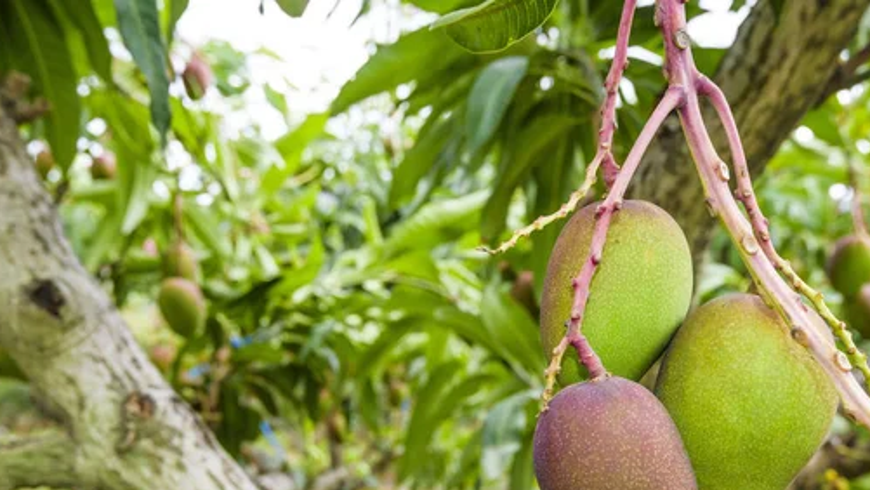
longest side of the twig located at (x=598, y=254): 145 millimeters
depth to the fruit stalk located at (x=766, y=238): 565 millimeters
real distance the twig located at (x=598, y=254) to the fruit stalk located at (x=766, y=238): 74 millimeters
